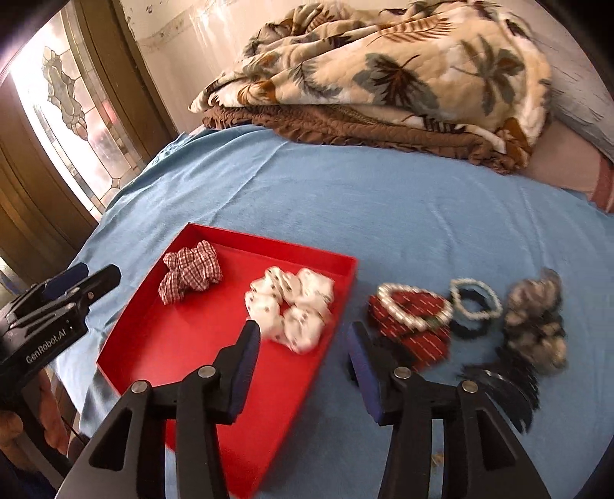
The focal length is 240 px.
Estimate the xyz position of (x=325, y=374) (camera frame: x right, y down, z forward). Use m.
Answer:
(0.020, 0.097, 0.190)

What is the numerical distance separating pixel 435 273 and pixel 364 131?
0.998ft

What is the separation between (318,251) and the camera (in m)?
0.233

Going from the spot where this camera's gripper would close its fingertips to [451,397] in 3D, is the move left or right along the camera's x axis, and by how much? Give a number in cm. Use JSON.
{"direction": "right", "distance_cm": 5.2}

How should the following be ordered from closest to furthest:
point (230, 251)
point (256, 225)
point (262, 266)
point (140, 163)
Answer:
point (262, 266) → point (230, 251) → point (256, 225) → point (140, 163)

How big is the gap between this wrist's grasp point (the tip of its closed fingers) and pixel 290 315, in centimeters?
6.7

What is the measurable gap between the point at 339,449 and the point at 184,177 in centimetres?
57.0

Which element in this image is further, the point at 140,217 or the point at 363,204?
the point at 140,217

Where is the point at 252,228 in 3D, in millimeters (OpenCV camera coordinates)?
(-69, -49, 316)

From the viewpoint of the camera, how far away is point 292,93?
368 mm

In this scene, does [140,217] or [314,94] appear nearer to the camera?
[314,94]

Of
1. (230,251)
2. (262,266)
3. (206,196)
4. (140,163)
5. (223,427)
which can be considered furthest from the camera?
(140,163)

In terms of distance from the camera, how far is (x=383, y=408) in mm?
63

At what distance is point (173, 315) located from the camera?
248mm

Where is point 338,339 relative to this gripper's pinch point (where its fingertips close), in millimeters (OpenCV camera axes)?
(31, 32, 79)

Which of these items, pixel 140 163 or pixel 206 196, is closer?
pixel 206 196

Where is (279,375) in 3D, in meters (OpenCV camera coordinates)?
(-0.021, 0.100, 0.193)

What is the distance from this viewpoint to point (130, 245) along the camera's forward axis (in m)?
0.362

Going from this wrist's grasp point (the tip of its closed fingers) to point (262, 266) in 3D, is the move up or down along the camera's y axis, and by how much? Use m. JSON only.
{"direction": "up", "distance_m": 0.034}

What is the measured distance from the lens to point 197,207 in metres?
0.381

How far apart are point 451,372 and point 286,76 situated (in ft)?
1.765

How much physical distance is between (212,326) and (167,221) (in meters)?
0.251

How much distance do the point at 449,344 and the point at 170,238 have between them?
1.351 feet

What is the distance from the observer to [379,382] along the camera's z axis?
7.2 cm

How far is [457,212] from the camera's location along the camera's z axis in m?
0.265

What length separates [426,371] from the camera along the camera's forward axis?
0.562ft

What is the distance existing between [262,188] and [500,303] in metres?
0.376
